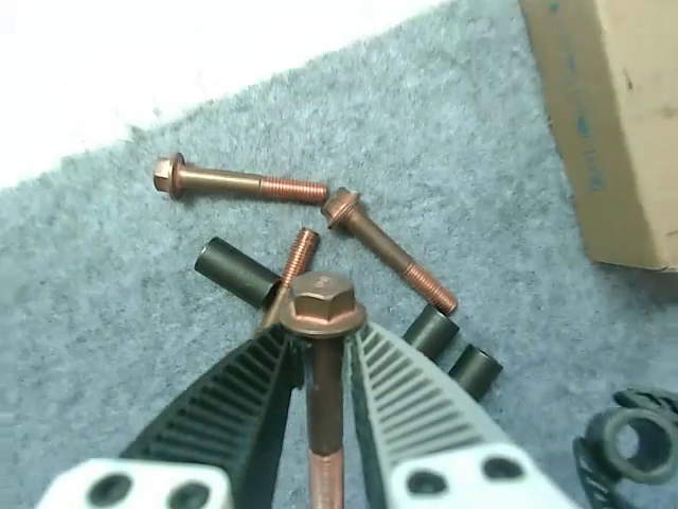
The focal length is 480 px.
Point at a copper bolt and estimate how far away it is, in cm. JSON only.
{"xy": [342, 209], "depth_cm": 20.3}
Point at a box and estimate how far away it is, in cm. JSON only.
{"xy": [606, 53], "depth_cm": 16.3}
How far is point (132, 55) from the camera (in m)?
0.220
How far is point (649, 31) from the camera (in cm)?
20.8
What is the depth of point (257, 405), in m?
0.097
